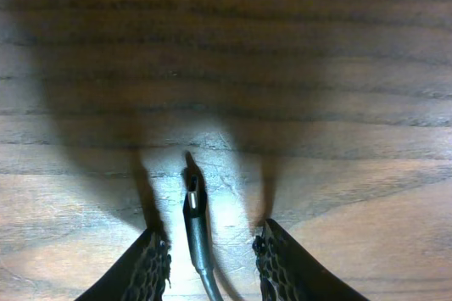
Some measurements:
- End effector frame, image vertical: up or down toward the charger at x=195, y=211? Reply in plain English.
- Shift up, then it points at the charger at x=195, y=211.
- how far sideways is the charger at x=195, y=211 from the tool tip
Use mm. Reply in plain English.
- From here, 2 millimetres to the left.
